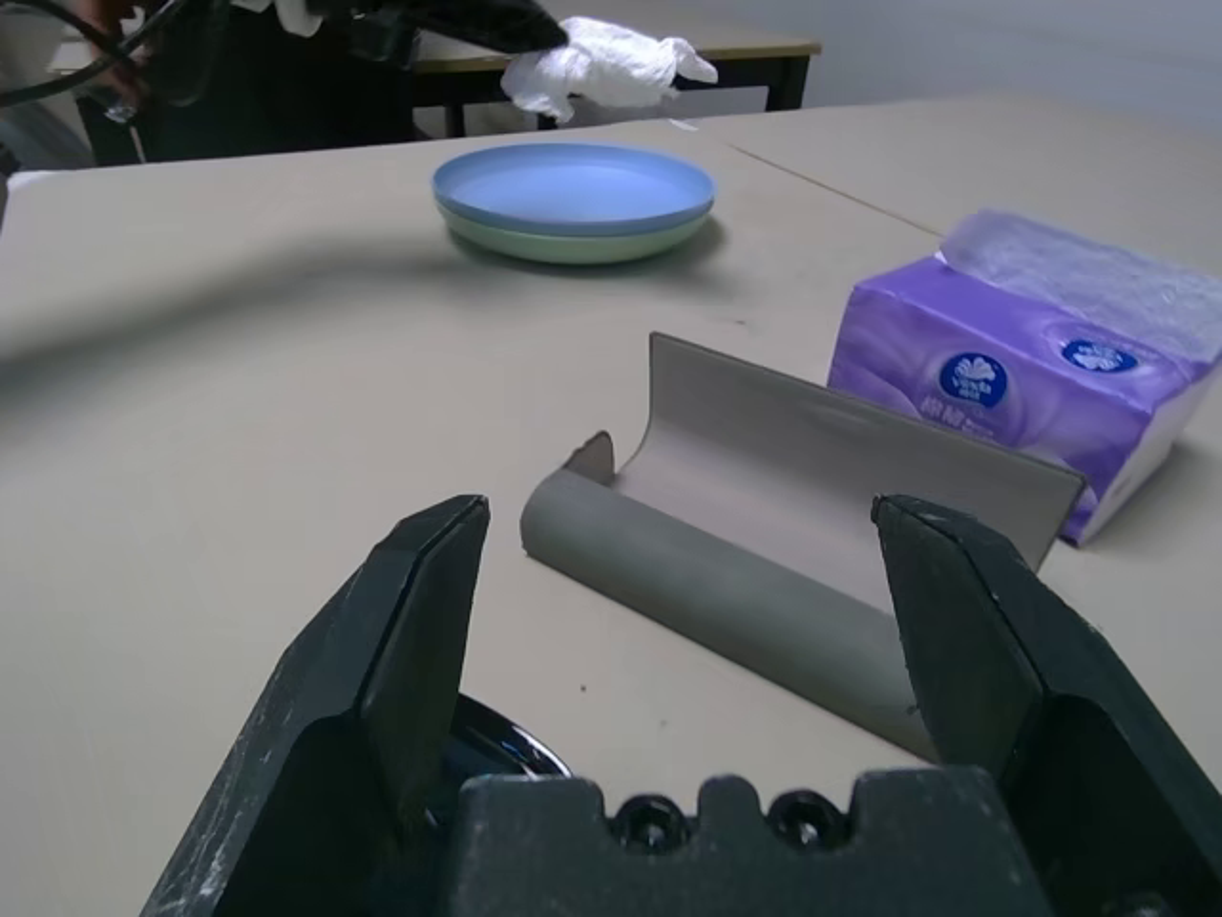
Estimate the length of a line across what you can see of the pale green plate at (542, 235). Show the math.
Actual size ≈ 14.3 cm
Opposite edges: (458, 233), (685, 241)
Apparent size = sqrt((685 - 458)^2 + (241 - 233)^2) = 227 px
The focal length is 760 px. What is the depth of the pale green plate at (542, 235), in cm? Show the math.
Depth = focal length * actual size / apparent size = 760 * 14.3 / 227 = 47.9 cm
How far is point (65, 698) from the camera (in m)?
0.204
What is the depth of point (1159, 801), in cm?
6.7
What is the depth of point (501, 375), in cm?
35.9
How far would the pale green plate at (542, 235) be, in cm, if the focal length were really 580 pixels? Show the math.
Depth = focal length * actual size / apparent size = 580 * 14.3 / 227 = 36.5 cm
